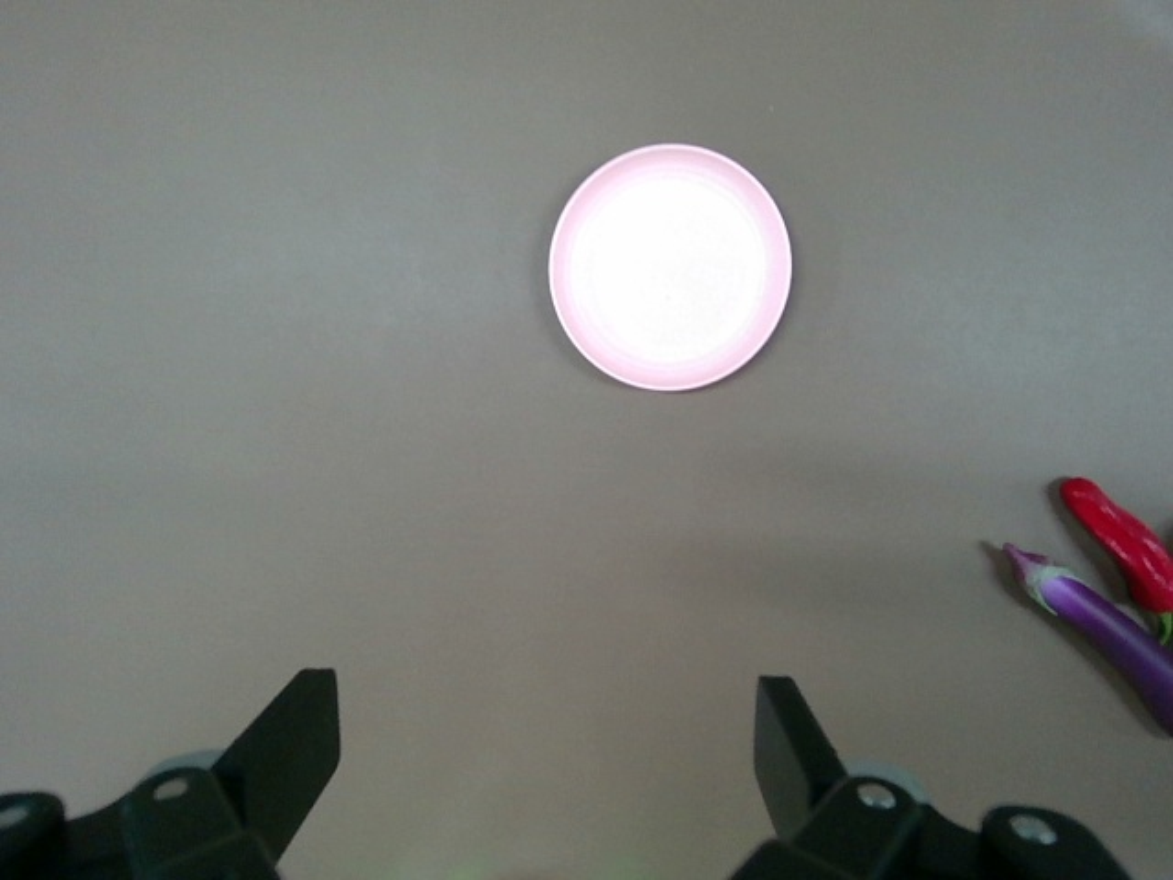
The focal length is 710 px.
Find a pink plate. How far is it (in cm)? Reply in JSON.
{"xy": [669, 252], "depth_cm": 59.9}
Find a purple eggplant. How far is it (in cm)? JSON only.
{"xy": [1052, 585], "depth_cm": 58.9}
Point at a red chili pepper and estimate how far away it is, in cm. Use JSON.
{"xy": [1139, 550], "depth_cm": 58.5}
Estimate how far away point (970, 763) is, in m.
0.647
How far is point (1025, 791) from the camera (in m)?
0.647
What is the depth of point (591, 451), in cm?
62.9
